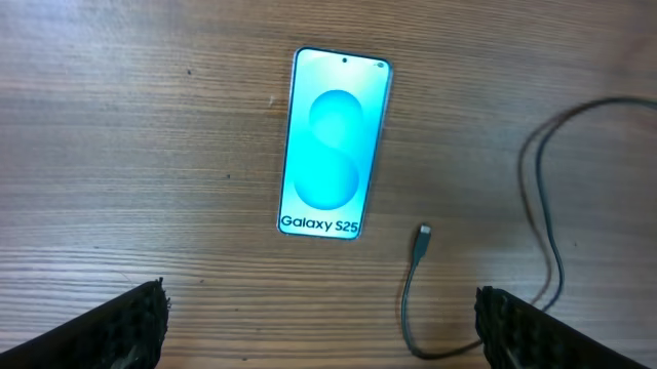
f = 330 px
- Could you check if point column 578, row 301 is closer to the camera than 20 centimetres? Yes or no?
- no
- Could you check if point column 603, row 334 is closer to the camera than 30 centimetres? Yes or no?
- no
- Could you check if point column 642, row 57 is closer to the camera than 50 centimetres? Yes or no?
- yes
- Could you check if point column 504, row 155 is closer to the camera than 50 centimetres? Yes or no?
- yes
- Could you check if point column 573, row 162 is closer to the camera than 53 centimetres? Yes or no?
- yes
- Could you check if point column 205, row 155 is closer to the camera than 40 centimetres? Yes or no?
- yes
